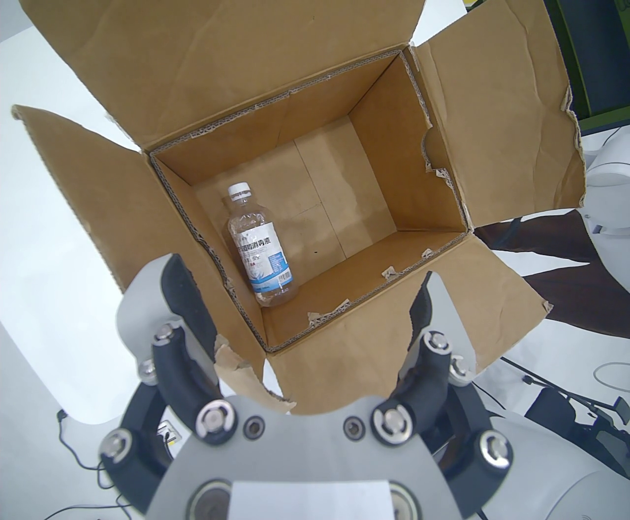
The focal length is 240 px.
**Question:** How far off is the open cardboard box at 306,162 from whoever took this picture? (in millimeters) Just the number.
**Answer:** 393

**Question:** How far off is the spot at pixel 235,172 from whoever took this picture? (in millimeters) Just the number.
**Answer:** 368

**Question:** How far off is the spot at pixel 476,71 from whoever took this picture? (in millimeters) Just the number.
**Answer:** 224

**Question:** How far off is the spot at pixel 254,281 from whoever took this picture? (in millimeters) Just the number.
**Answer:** 339

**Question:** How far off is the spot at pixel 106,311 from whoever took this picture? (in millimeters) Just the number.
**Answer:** 350

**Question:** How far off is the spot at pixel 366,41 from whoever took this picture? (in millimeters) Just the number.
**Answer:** 222

